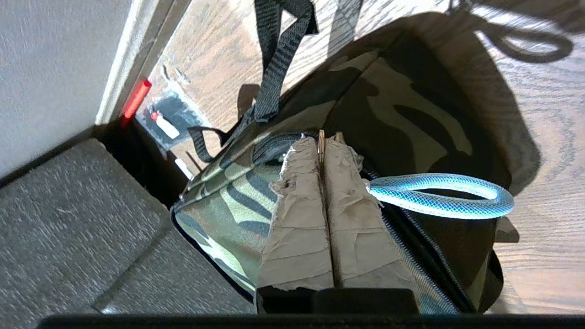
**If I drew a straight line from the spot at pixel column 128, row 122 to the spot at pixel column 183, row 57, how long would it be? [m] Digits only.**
0.317

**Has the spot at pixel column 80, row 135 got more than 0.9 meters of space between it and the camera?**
no

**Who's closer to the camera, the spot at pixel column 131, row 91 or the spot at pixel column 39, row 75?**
spot at pixel column 39, row 75

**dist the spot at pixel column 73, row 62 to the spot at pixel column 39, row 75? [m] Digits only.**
0.038

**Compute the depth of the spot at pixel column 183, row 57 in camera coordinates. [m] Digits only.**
0.460

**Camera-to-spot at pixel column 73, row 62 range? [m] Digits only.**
0.343

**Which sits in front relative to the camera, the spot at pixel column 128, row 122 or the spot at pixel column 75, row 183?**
spot at pixel column 75, row 183

